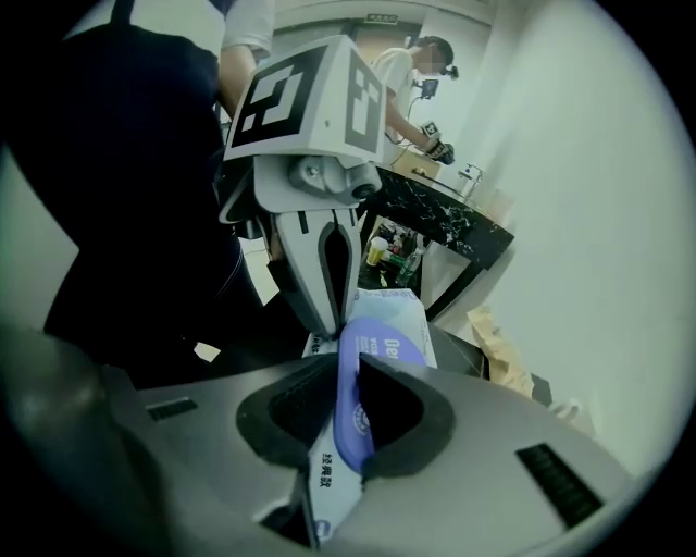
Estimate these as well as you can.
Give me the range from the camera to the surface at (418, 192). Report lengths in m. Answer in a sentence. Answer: Relative to the camera, the surface at (418, 192) sits at a depth of 0.427 metres.
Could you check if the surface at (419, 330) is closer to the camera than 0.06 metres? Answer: nope
